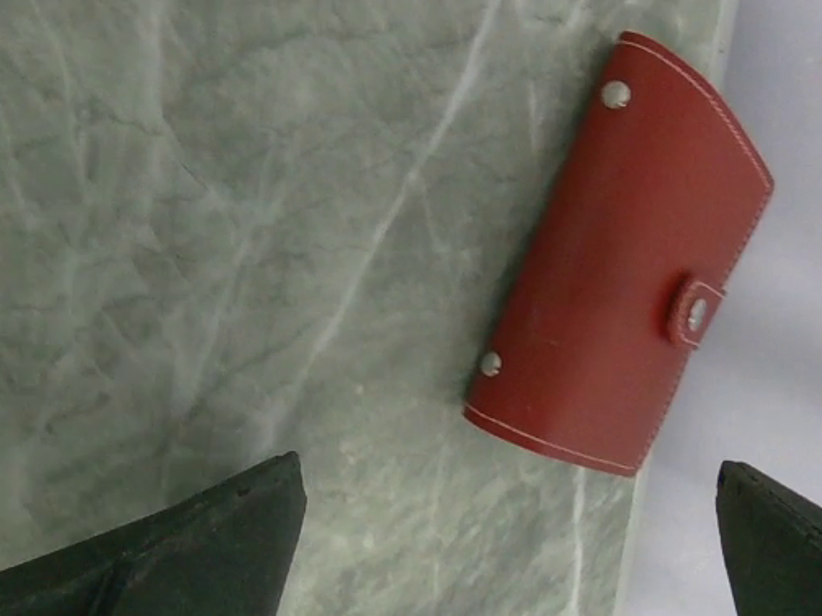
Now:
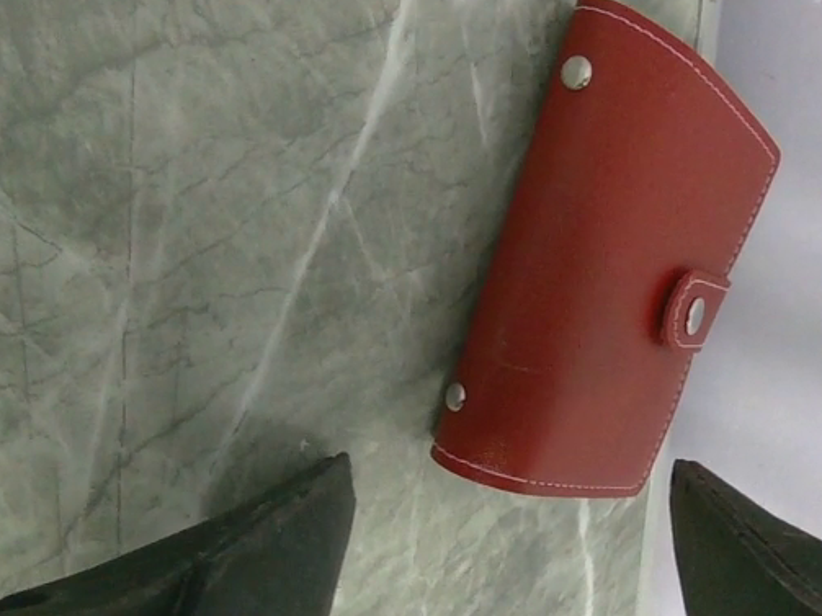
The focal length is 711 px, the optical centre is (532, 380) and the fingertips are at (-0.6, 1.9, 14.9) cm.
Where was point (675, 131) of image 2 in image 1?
[691, 150]
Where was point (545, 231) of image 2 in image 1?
[578, 224]
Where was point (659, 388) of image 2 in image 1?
[660, 379]
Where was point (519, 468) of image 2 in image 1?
[541, 432]
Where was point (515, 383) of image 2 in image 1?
[544, 354]
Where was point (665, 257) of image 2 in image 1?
[675, 260]
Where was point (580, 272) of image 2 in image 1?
[605, 262]
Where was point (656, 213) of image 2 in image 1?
[670, 217]
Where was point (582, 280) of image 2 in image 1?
[606, 269]
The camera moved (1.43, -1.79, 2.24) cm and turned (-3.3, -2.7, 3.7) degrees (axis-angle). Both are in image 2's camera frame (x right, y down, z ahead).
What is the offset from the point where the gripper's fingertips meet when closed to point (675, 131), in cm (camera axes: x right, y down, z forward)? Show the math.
Match in image 1: (691, 150)
Lens distortion: small
Without the rotation = (691, 150) rotated by (3.3, 2.7, -3.7) degrees = (713, 90)
Disparity in y = 90 - 131 = -41 px
Pixels from centre = 90 - 380 = -290 px
Depth = (focal length * move down - pixels from centre * move ahead) / disparity = (711 * (-1.79) - (-290) * 2.24) / (-41) = (-1272.69 - (-649.6)) / (-41) = -623.09 / (-41) = 15.2 cm
Right of the camera = (x - centre x) * depth / focal length = (675 - 532) * 15.2 / 711 = 3.1 cm
Down from the camera = (y - centre y) * depth / focal length = (131 - 380) * 15.2 / 711 = -5.3 cm
From the fingertips = (right, down, depth) - fingertips = (3.1, -5.3, 15.2) - (-0.6, 1.9, 14.9) = (3.7, -7.2, 0.3) cm
Would closing now pinch that exact spot? no
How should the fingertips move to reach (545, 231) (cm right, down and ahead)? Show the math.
Match in image 1: (578, 224)
Lens distortion: small
Without the rotation = (578, 224) rotated by (3.3, 2.7, -3.7) degrees = (601, 176)
Disparity in x = 601 - 545 = 56 px
Pixels from centre = 601 - 532 = 69 px
Depth = (focal length * move right - pixels from centre * move ahead) / disparity = (711 * 1.43 - 69 * 2.24) / 56 = (1016.73 - 154.56) / 56 = 862.17 / 56 = 15.4 cm
Right of the camera = (x - centre x) * depth / focal length = (545 - 532) * 15.4 / 711 = 0.3 cm
Down from the camera = (y - centre y) * depth / focal length = (231 - 380) * 15.4 / 711 = -3.2 cm
From the fingertips = (right, down, depth) - fingertips = (0.3, -3.2, 15.4) - (-0.6, 1.9, 14.9) = (0.9, -5.1, 0.5) cm
Would closing now pinch that exact spot? no
